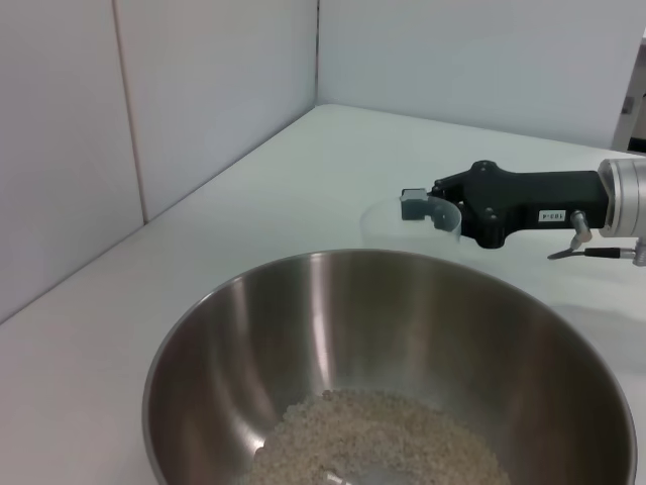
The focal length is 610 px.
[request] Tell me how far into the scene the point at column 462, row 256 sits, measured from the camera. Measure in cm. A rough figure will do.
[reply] 55 cm
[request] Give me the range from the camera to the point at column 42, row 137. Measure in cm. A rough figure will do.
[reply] 45 cm
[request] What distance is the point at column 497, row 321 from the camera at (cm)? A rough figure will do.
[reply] 37 cm
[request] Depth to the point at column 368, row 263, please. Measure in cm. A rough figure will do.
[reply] 40 cm
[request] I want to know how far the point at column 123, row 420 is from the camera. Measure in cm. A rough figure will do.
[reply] 39 cm
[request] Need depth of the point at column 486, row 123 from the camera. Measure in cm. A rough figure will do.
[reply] 82 cm
